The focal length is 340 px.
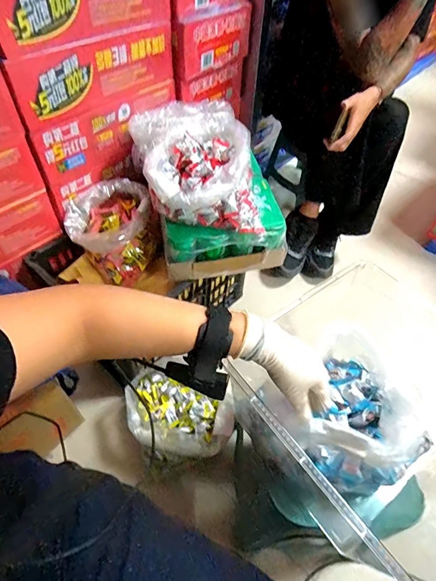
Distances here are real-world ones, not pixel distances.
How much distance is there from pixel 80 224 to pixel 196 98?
46.9 centimetres

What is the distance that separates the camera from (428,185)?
146.1cm

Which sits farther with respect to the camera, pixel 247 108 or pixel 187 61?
pixel 247 108

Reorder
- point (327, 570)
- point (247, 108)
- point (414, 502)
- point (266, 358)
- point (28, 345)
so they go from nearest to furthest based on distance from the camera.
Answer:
point (28, 345), point (266, 358), point (414, 502), point (327, 570), point (247, 108)

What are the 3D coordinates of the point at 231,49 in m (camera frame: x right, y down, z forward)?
(0.036, -0.639, 0.898)

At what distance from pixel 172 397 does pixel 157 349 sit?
1.462 feet

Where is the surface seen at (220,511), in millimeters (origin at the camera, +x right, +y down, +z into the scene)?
(5, 469, 718)

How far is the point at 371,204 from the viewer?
3.311 ft

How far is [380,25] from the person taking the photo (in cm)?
76.9

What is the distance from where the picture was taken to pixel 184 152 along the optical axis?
0.652 metres

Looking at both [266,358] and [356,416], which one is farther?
[356,416]

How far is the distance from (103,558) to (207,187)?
0.547 m

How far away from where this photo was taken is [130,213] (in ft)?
2.643

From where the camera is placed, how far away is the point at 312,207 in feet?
3.471

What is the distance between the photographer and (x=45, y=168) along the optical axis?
0.712 metres

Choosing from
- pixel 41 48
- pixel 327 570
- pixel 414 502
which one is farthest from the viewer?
pixel 327 570

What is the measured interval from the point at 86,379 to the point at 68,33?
72.1cm

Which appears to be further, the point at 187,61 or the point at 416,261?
the point at 416,261

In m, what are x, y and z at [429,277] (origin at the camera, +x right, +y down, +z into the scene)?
(0.735, -0.045, 1.176)

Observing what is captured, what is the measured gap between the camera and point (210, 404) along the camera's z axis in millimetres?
751

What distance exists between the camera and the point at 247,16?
2.907 ft

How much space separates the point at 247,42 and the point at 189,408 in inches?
38.77

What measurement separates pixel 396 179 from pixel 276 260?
38.44 inches
